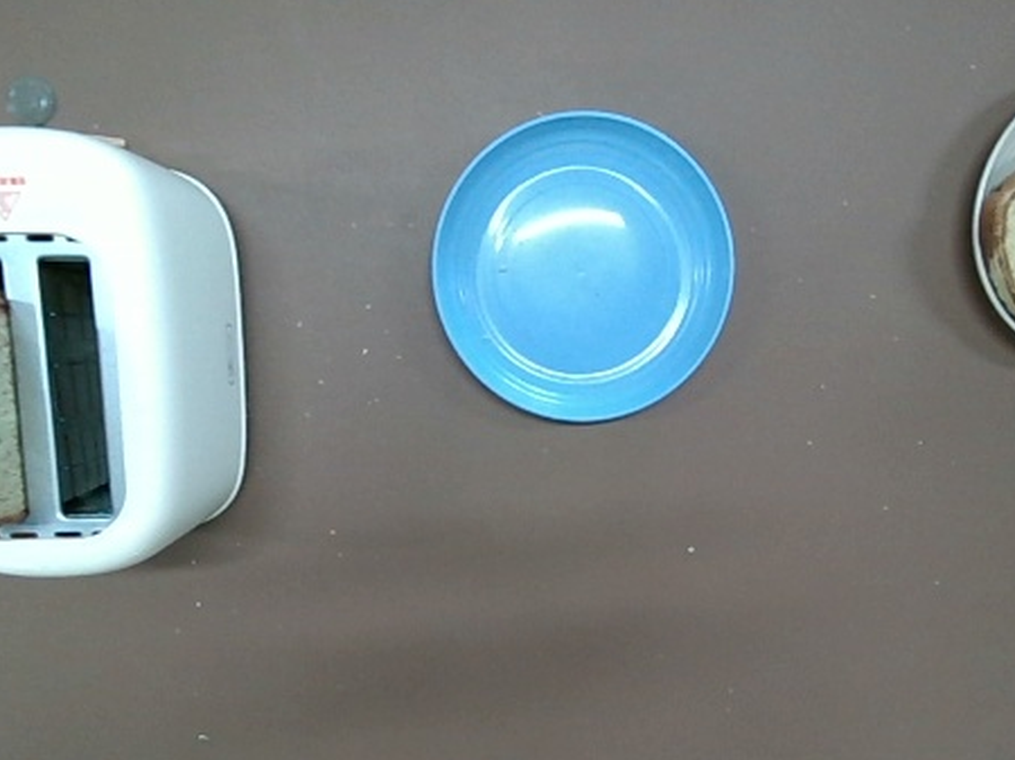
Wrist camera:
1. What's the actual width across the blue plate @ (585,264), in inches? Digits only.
7.8
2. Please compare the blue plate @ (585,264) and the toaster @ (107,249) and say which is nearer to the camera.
toaster
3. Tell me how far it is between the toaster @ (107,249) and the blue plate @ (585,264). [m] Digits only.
0.298
